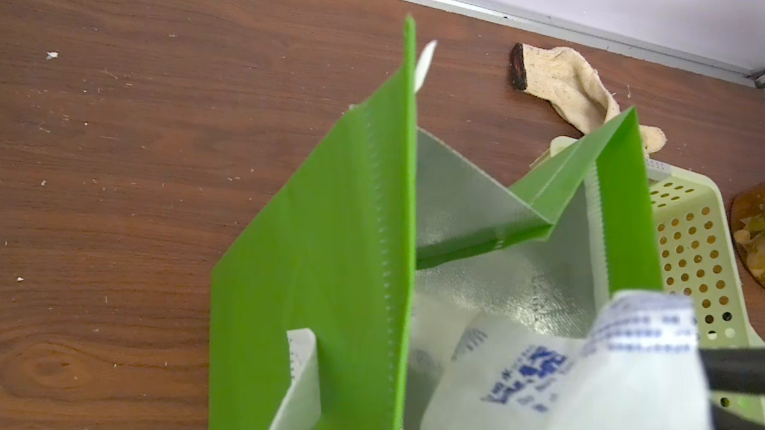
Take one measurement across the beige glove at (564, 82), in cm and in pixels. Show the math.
Actual span ≈ 6.8 cm
Edge pixels: (550, 103), (582, 57)
Span in the image = √((582 − 550)² + (103 − 57)²) = 56 px
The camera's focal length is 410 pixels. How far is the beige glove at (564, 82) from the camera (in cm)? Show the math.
Depth = focal length × actual span ÷ span in the image = 410 × 6.8 ÷ 56 = 49.8 cm
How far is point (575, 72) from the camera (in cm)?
50.4
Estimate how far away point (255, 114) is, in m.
0.381
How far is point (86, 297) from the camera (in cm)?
29.7
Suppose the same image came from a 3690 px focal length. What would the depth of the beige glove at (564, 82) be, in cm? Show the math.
Depth = focal length × actual span ÷ span in the image = 3690 × 6.8 ÷ 56 = 448.1 cm
